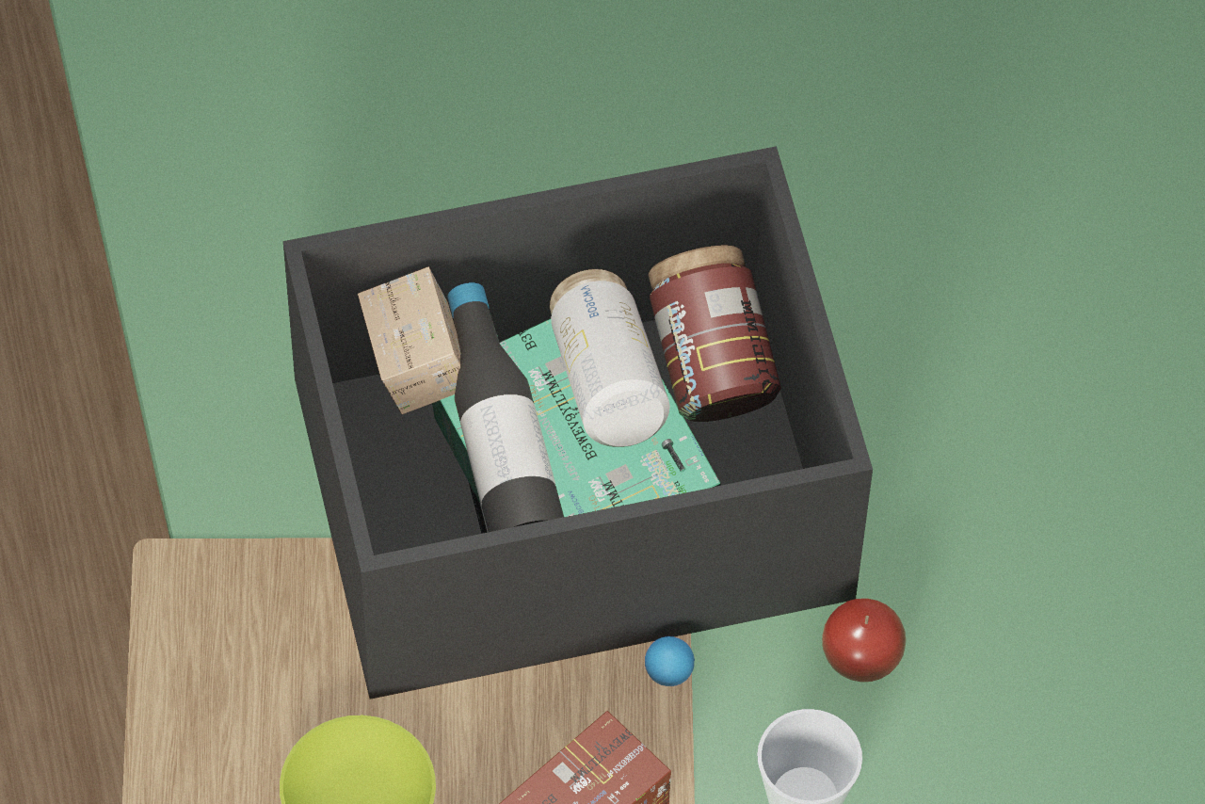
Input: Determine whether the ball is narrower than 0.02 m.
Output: no
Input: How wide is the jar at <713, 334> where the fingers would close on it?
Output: 0.08 m
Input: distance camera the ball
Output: 3.79 m
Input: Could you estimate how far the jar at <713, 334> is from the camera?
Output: 3.76 m
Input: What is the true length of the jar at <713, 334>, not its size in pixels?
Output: 0.14 m
